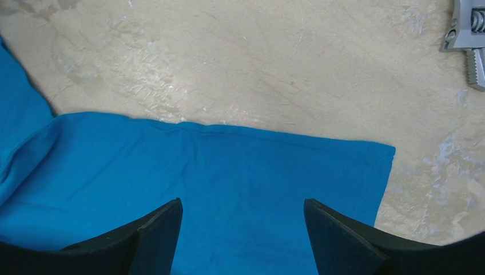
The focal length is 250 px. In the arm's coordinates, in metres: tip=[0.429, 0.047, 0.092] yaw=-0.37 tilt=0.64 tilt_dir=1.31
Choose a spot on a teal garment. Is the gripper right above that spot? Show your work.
Teal garment: pixel (96, 166)
Going straight down, the gripper lands at: (249, 172)
Error right in the picture ≈ -0.146 m
Error up in the picture ≈ 0.002 m
Picture right, in the arm's axes = (cos(yaw), sin(yaw)) = (cos(-0.37), sin(-0.37)) = (0.932, -0.362)
Picture up, in the arm's axes = (-sin(yaw), cos(yaw)) = (0.362, 0.932)
Move = error right × picture right + error up × picture up = -0.146 × (0.932, -0.362) + 0.002 × (0.362, 0.932) = (-0.135, 0.055) m
Goal = tip + move = (0.429, 0.047) + (-0.135, 0.055) = (0.294, 0.102) m
Length of the move = √((-0.135)² + 0.055²) = 0.146 m
Lined up (within 0.02 m)? 0.146 ≥ 0.02, so no
